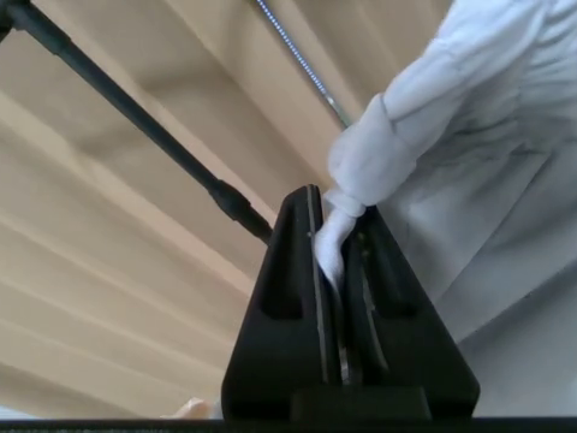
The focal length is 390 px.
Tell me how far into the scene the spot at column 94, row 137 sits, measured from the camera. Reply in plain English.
The distance between the lens and the spot at column 94, row 137 is 63.0cm.
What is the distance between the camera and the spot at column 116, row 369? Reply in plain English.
Along the camera's viewing axis, the spot at column 116, row 369 is 119.5cm out.
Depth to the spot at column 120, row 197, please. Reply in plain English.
The distance between the camera and the spot at column 120, row 197 comes out to 72.5cm.
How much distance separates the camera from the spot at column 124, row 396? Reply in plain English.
Measured from the camera, the spot at column 124, row 396 is 133.9cm away.
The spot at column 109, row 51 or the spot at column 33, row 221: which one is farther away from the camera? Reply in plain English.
Between the spot at column 33, row 221 and the spot at column 109, row 51, the one that lies farther from the camera is the spot at column 33, row 221.
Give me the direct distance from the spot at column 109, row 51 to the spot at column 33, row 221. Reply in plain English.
From the spot at column 109, row 51 to the spot at column 33, row 221 it is 40.1cm.
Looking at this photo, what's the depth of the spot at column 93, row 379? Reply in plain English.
Relative to the camera, the spot at column 93, row 379 sits at a depth of 123.0cm.
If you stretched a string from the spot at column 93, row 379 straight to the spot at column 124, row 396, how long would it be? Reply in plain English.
The estimated distance from the spot at column 124, row 396 to the spot at column 93, row 379 is 15.9cm.
